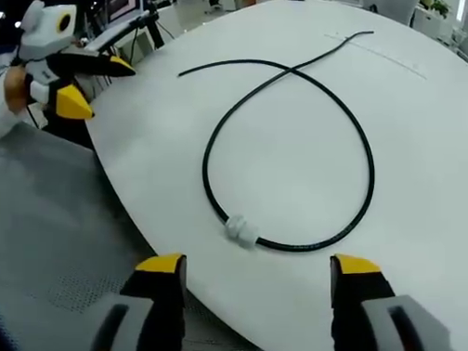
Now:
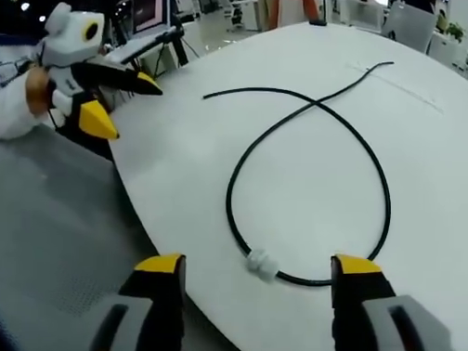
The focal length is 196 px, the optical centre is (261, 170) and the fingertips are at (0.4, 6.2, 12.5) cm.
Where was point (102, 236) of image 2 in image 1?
[91, 229]
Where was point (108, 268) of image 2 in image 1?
[96, 258]
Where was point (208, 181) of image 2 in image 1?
[185, 155]
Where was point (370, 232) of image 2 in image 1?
[353, 199]
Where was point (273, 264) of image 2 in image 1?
[252, 230]
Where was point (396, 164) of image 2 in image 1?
[378, 129]
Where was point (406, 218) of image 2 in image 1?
[390, 185]
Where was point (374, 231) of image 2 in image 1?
[357, 198]
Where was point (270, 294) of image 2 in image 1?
[252, 263]
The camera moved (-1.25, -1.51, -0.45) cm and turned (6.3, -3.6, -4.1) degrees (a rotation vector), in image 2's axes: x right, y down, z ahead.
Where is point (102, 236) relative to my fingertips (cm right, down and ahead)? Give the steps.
Same point in image 1: (91, 229)
Lens distortion: too large to triangulate
Depth ≈ 18.6 cm
Right of the camera ≈ -21.2 cm
Down from the camera ≈ 8.7 cm
Offset = (right, down, depth) − fingertips = (-21.2, 8.7, 18.6) − (0.4, 6.2, 12.5) = (-21.6, 2.5, 6.1) cm
Between the fingers? no
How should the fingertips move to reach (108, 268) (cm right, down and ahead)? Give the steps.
Same point in image 1: (96, 258)
Lens distortion: too large to triangulate
Depth ≈ 15.8 cm
Right of the camera ≈ -18.3 cm
Down from the camera ≈ 11.7 cm
Offset = (right, down, depth) − fingertips = (-18.3, 11.7, 15.8) − (0.4, 6.2, 12.5) = (-18.7, 5.5, 3.3) cm
Between the fingers? no
